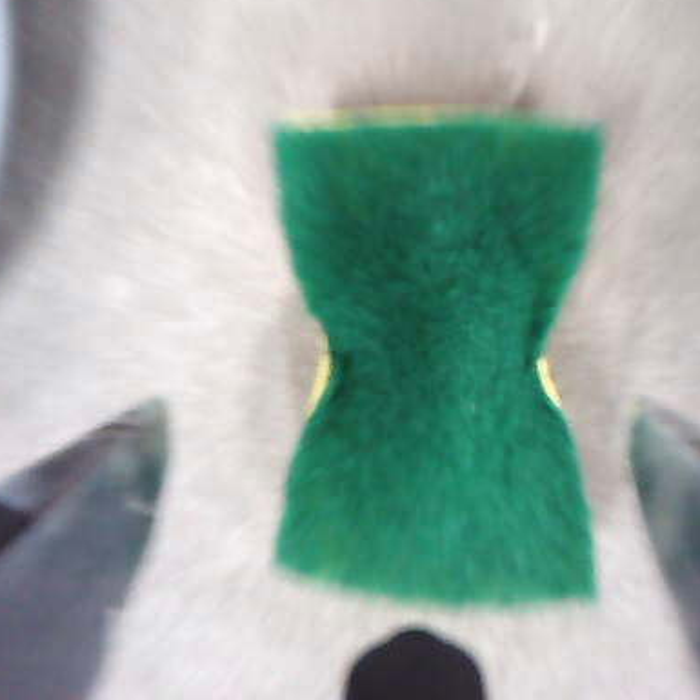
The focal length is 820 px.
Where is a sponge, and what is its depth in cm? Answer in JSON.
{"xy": [437, 228], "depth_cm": 16.6}
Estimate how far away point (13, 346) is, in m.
0.208
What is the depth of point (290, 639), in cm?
7.0
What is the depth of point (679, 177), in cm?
19.7
